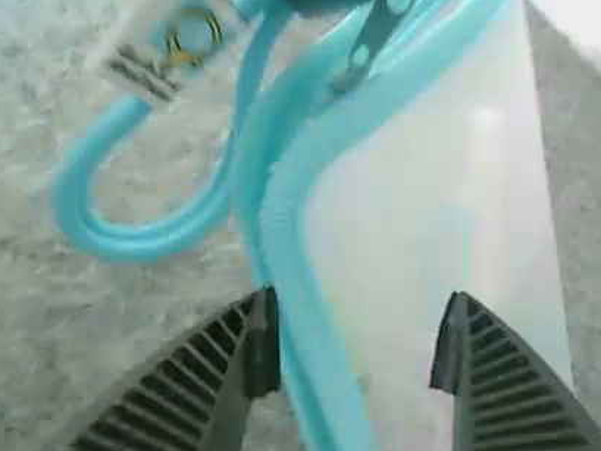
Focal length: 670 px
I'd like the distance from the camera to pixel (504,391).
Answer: 10.2 centimetres.
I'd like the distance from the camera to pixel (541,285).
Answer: 33.4 centimetres.
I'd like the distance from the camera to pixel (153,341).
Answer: 26.9 centimetres.
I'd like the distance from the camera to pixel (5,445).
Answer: 23.9 centimetres.
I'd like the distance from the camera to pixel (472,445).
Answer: 9.2 centimetres.
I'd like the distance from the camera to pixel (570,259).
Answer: 34.9 centimetres.
